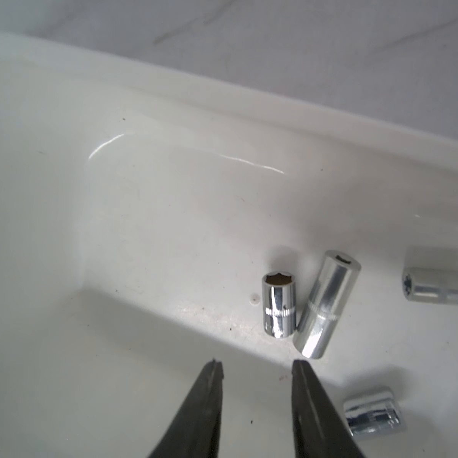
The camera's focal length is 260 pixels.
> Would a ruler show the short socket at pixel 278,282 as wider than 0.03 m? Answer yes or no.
No.
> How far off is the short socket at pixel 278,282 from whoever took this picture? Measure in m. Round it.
0.12 m.
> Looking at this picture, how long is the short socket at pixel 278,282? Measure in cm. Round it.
3 cm.
